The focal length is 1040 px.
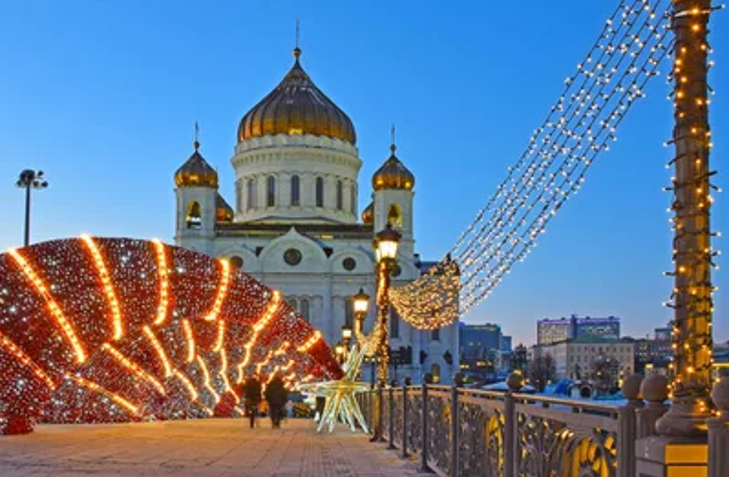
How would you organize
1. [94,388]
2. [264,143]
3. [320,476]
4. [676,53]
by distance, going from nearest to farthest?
[676,53]
[320,476]
[94,388]
[264,143]

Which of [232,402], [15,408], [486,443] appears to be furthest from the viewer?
[232,402]

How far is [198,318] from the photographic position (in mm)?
22647

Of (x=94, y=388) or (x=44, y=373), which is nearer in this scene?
(x=44, y=373)

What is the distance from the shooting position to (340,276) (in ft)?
243

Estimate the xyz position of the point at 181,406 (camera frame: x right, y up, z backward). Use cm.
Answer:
(-475, -437, -2681)

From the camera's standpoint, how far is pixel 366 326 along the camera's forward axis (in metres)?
72.1

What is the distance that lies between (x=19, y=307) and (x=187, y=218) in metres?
57.7

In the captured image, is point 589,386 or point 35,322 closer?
point 35,322

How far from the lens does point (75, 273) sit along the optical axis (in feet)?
62.2

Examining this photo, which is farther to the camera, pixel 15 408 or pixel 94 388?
pixel 94 388

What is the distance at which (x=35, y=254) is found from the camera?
61.1 ft

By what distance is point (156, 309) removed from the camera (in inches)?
812

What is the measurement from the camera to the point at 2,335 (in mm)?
17839

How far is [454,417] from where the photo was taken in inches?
391

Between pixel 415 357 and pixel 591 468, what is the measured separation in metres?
71.1

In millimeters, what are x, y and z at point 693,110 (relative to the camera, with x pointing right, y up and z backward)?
(1712, 666, -5446)

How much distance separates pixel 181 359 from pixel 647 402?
69.5 ft

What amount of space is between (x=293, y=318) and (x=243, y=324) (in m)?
1.56

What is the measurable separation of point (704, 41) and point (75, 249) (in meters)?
15.5

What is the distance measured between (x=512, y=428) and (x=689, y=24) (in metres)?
3.00

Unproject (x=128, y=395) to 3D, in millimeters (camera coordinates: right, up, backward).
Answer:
(-5537, -3691, -24211)

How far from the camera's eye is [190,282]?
2129 cm
